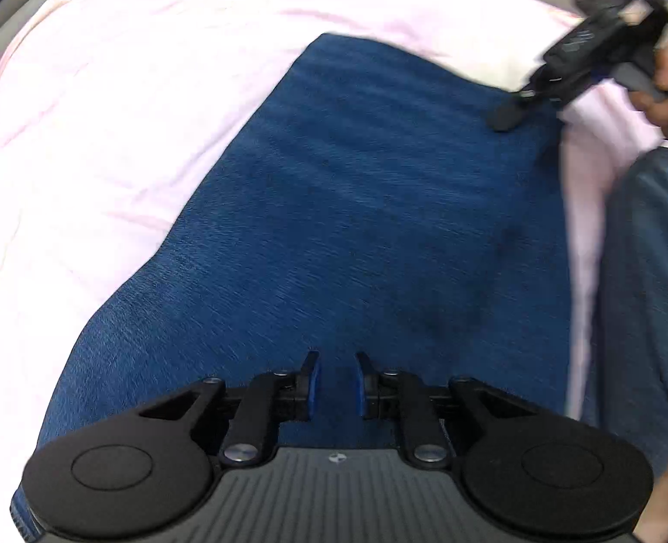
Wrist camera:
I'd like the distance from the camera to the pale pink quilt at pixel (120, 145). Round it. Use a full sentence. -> The camera is separated from the pale pink quilt at pixel (120, 145) by 10 inches.
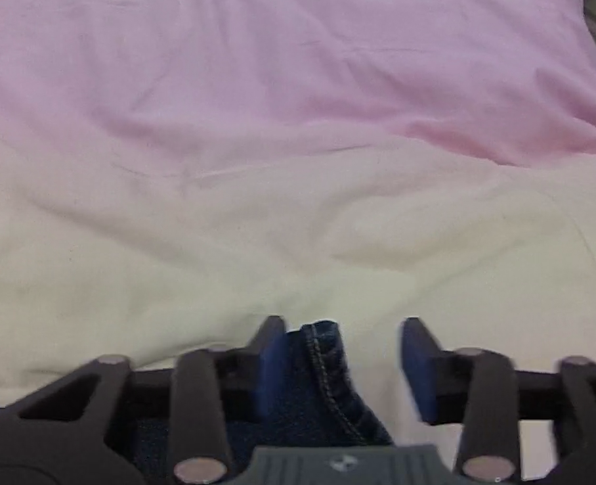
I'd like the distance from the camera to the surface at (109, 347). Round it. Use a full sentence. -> The camera is separated from the surface at (109, 347) by 8 inches.
